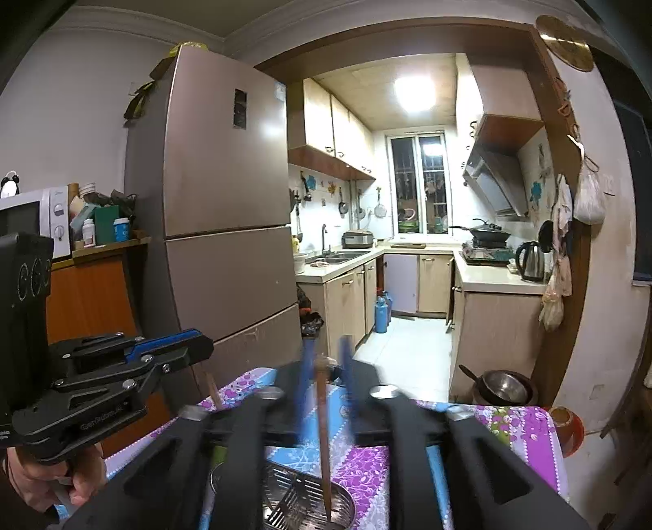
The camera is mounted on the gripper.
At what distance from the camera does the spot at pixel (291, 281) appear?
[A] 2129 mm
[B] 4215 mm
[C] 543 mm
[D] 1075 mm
[D] 1075 mm
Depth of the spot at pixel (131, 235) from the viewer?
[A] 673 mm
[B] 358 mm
[A] 673 mm
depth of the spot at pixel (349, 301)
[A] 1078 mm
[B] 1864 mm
[B] 1864 mm
